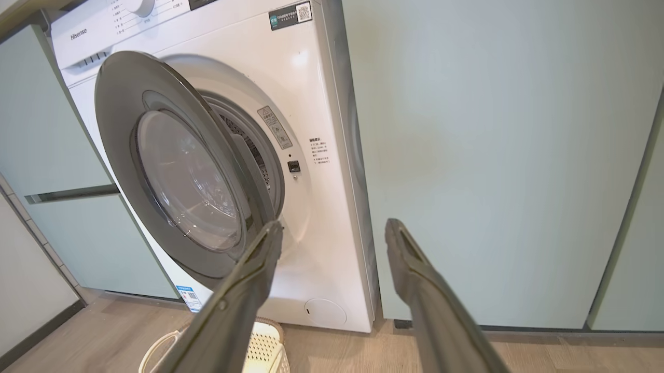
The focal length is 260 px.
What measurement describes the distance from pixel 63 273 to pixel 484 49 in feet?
5.101

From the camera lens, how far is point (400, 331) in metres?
0.653

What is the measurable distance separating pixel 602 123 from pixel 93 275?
147.6 cm

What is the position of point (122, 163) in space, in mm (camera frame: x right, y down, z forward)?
(-464, -52, 554)

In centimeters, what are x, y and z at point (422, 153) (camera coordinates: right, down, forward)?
(14.9, -5.5, 41.3)

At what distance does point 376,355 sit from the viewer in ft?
1.991

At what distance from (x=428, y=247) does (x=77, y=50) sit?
2.656 feet

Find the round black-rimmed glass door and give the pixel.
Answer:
[120, 130]

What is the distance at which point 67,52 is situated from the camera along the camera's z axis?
497mm

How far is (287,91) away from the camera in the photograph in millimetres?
414

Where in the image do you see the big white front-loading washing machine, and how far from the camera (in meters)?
[311, 103], 0.412 meters

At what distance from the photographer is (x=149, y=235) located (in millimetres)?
696

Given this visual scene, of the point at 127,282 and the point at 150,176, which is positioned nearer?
the point at 150,176

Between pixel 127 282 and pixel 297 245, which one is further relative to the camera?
pixel 127 282

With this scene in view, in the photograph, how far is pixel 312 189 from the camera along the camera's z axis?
48.4cm

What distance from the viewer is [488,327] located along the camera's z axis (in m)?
0.550

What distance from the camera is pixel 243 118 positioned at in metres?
0.468

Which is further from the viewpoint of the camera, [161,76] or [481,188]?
[481,188]

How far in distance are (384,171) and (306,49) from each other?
9.11 inches
